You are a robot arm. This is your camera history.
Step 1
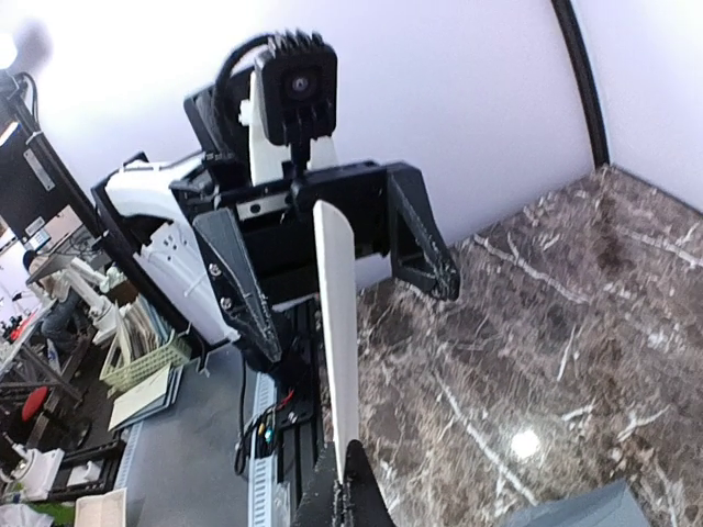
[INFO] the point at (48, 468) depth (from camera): 0.66 meters
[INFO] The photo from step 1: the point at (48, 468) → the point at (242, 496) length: 0.65 meters
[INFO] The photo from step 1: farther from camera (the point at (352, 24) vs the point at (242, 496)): The point at (352, 24)
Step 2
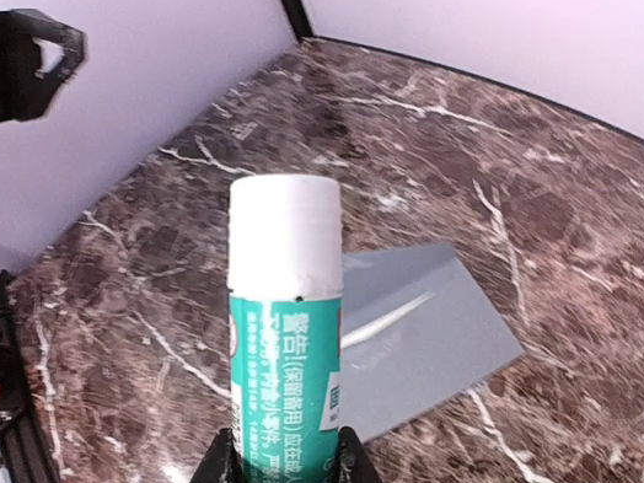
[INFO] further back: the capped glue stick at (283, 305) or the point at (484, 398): The point at (484, 398)
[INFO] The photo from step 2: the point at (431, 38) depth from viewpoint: 0.57 meters
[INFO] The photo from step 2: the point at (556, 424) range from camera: 0.27 meters
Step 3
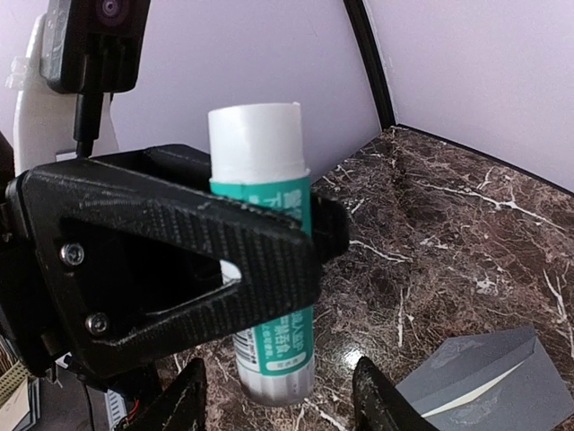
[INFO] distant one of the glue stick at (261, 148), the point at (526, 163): The point at (526, 163)
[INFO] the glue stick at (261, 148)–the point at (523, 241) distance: 0.46 meters
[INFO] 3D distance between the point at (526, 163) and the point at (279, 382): 0.60 meters
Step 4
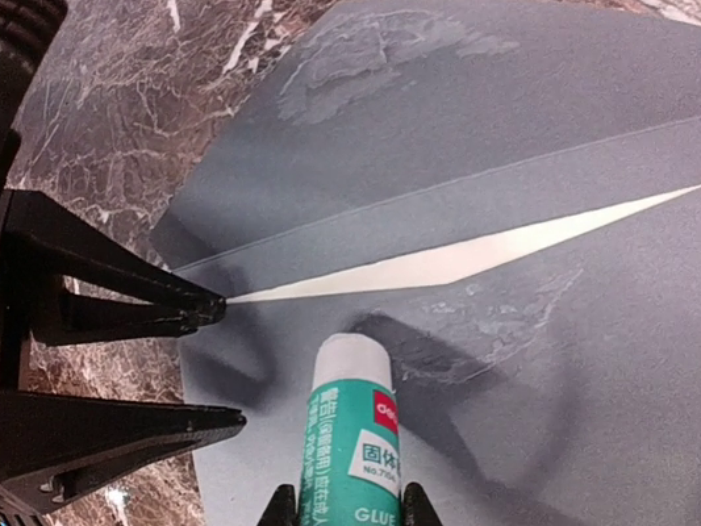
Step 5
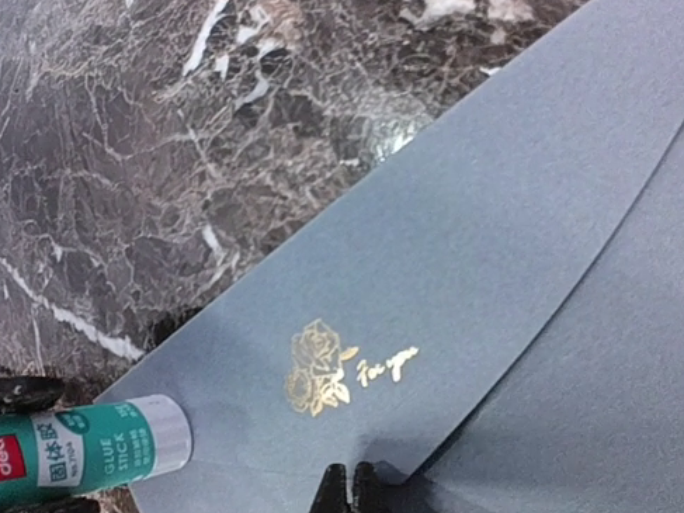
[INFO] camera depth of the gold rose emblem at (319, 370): 0.11 meters
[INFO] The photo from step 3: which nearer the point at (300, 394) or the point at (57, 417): The point at (300, 394)
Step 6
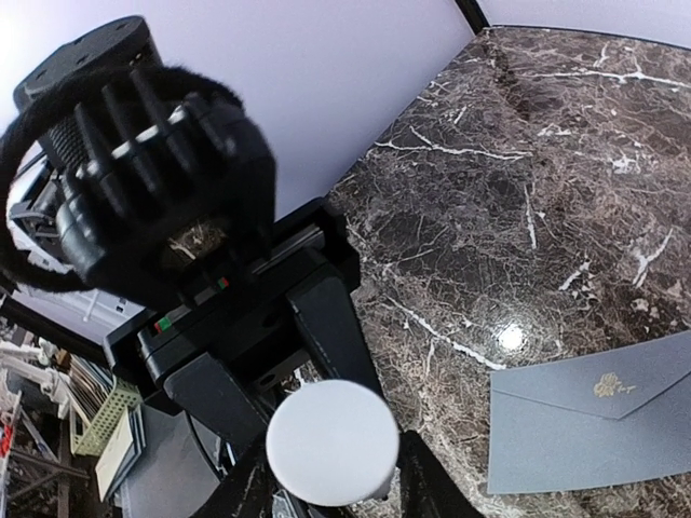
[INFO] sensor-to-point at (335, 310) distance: 0.12 meters
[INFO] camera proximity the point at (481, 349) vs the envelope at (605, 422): The envelope at (605, 422)
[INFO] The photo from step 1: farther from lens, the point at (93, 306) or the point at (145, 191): The point at (93, 306)
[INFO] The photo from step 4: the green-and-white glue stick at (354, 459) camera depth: 0.09 meters
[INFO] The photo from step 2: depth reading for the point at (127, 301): 0.46 meters
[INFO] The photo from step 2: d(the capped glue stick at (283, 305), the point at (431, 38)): 0.61 meters
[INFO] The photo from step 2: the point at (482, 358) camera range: 0.31 meters
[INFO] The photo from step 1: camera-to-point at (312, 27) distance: 0.54 meters
